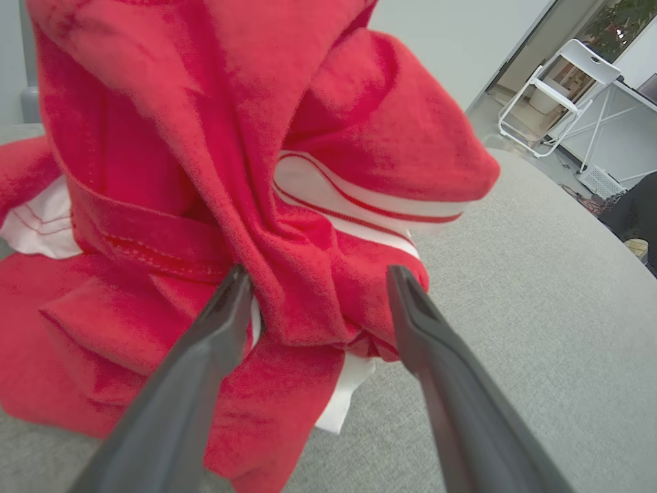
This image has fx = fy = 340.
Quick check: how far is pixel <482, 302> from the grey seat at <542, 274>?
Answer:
Approximately 13.7 centimetres.
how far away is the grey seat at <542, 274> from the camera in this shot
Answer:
Approximately 37.7 centimetres.
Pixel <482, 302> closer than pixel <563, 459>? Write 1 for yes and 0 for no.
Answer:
0
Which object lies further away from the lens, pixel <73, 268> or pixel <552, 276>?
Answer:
Pixel <552, 276>.
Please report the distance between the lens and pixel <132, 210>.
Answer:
Approximately 9.7 centimetres.
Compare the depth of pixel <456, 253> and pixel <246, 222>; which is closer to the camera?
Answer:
Pixel <246, 222>.
